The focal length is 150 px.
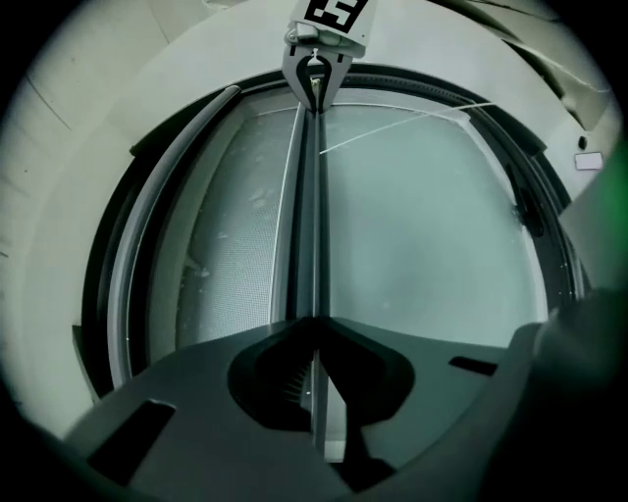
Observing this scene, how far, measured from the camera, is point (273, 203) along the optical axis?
224 millimetres

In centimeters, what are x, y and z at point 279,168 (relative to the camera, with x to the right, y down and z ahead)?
(-6.5, -15.0, 24.8)

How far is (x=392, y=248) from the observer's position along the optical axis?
0.18 m

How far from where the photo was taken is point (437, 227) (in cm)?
18.0

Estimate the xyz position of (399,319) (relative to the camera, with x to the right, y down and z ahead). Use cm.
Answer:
(10.0, 8.2, 15.1)

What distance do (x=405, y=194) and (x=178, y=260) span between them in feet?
1.20

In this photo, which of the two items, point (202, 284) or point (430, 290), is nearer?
point (430, 290)

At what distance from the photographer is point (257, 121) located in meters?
0.33

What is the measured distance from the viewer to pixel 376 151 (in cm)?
23.8

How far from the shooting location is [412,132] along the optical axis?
253 millimetres

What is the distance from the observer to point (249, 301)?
179 mm

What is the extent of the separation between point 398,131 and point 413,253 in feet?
0.95

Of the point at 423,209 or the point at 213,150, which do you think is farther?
the point at 213,150

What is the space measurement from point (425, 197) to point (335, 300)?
21.1 centimetres

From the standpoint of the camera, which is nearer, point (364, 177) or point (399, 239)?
point (399, 239)

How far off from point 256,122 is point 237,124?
56mm

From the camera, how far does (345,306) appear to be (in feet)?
0.54

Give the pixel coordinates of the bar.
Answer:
(305, 196)
